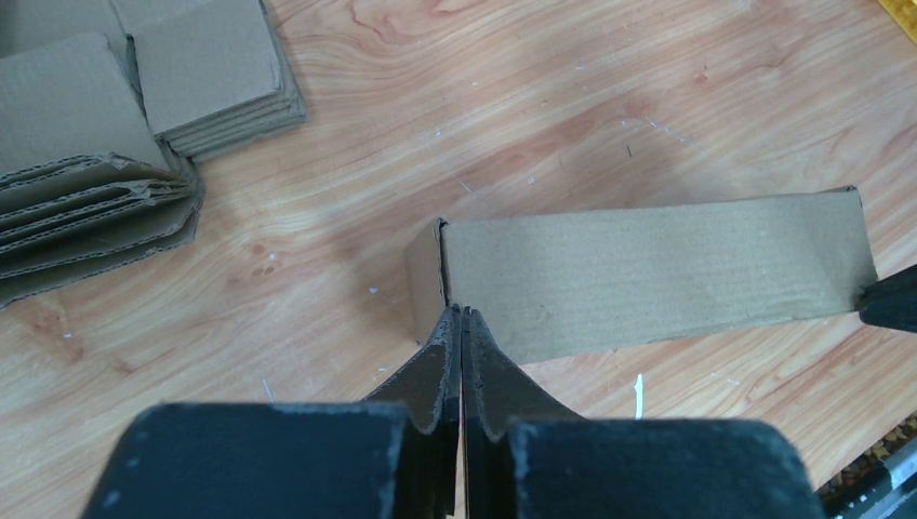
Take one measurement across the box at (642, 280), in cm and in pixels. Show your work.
Actual size ≈ 4.8 cm
Endpoints: (637, 209), (647, 342)
Size in pixels = √((647 − 637)² + (342 − 209)²) = 133 px
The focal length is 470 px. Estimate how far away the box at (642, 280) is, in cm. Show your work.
Distance = focal length × actual size / size in pixels = 470 × 4.8 / 133 = 17.0 cm
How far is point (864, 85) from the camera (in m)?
0.318
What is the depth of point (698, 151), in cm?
28.4
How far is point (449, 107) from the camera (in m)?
0.251
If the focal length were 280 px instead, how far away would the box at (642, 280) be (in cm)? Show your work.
Distance = focal length × actual size / size in pixels = 280 × 4.8 / 133 = 10.1 cm
